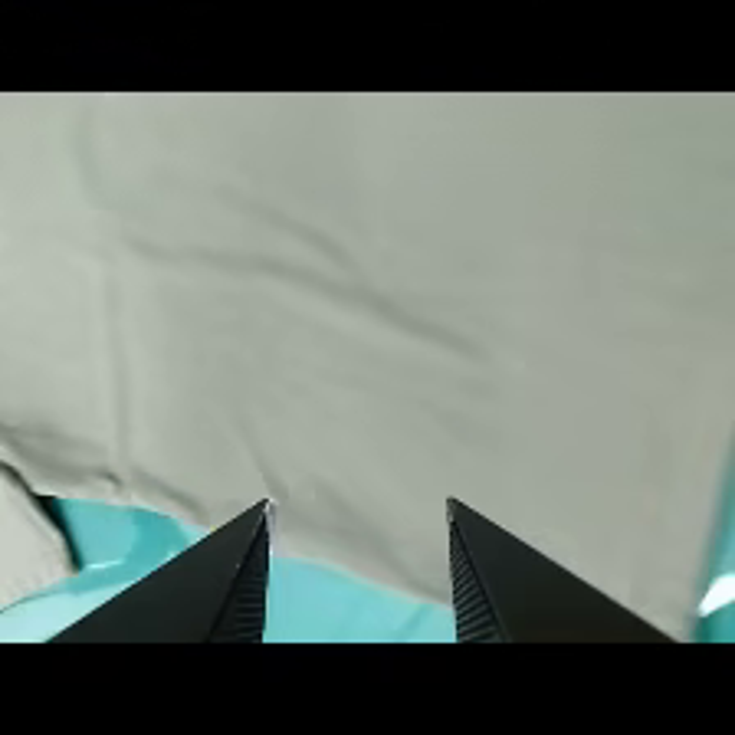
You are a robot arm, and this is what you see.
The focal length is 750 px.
[request] With pixel (618, 168) as zero, what's the depth of pixel (313, 579)? Give it in centimetres. Roughly is fine. Return JSON.
[reply] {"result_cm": 12}
[request] What depth does the camera see pixel (657, 342) at? Give it in centimetres. Roughly is fine. Return JSON.
[reply] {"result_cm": 27}
[request] what is distance between pixel (313, 579) and pixel (247, 500)
Give it in centimetres. Roughly is fine. Return JSON.
[reply] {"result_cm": 5}
